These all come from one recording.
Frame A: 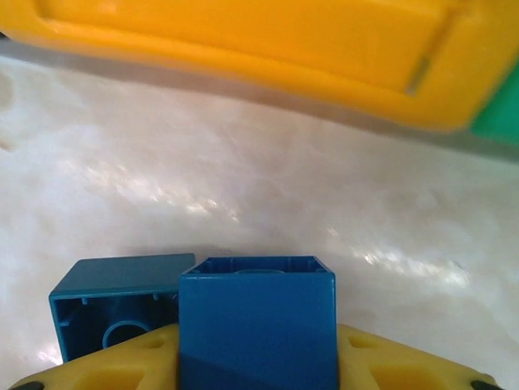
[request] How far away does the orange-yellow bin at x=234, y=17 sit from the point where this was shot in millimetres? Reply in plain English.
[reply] Relative to the camera, the orange-yellow bin at x=234, y=17 sits at a depth of 81 millimetres.
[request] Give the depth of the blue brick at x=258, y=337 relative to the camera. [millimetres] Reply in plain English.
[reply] The distance between the lens and the blue brick at x=258, y=337 is 76 millimetres.
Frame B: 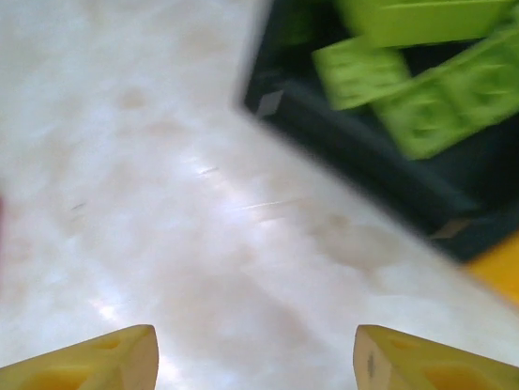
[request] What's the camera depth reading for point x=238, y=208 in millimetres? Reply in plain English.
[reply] Seen from the camera, point x=238, y=208 lies at a depth of 196 millimetres.
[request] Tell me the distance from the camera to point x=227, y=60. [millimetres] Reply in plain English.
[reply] The scene depth at point x=227, y=60 is 205 millimetres.
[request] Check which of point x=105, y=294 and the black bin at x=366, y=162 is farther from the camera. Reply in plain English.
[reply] Between point x=105, y=294 and the black bin at x=366, y=162, the more distant from the lens is point x=105, y=294.
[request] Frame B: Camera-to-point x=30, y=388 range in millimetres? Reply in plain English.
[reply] The image puts point x=30, y=388 at a depth of 64 millimetres.
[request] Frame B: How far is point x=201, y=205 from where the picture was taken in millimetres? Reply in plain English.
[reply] The distance from the camera to point x=201, y=205 comes out to 198 millimetres.
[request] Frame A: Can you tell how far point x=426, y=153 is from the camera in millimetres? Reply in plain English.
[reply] Relative to the camera, point x=426, y=153 sits at a depth of 118 millimetres.
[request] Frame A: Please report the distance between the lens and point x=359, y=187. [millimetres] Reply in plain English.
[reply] The range from the camera to point x=359, y=187 is 118 millimetres.
